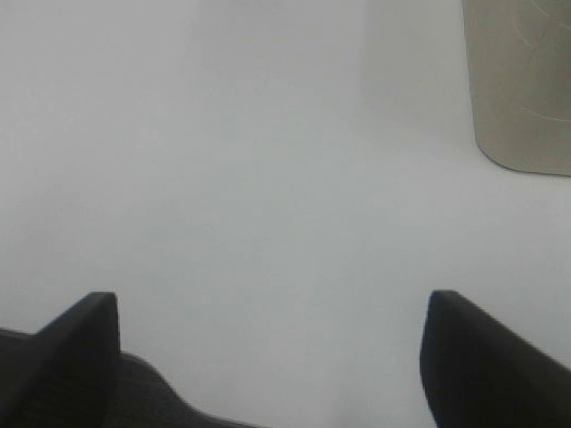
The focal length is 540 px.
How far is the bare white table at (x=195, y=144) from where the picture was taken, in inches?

16.3

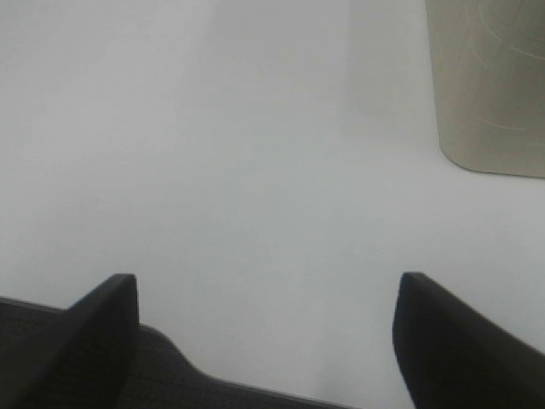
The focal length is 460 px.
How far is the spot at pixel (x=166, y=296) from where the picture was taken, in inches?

13.6

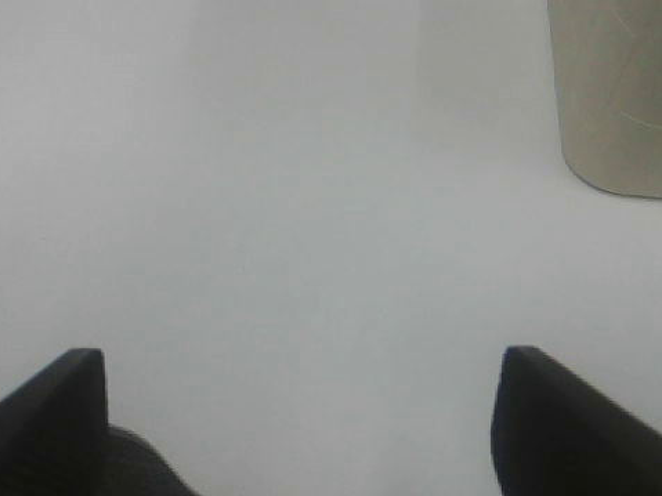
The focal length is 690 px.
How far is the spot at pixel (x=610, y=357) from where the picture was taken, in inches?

14.0

